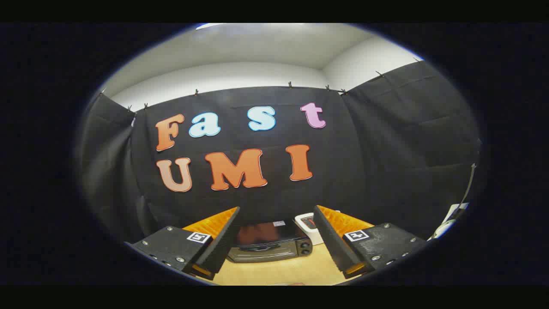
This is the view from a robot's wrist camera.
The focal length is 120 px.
Q1. In terms of distance from the camera, by what margin does point (335, 208) exceed point (325, 234)? In centimeters, please.
A1. About 61.9 cm further away.

Q2. describe what's in this image, one sentence
A2. A fisheye view from a gripper with two orange-tipped fingers, facing a black cloth backdrop with colourful letters spelling "Fast UMI" and a few items on a light wooden surface below.

Q3. what did the backdrop fabric cost? one word
A3. Unknown

Q4. is any part of the ceiling in view?
A4. Yes, some of the ceiling is visible at the top.

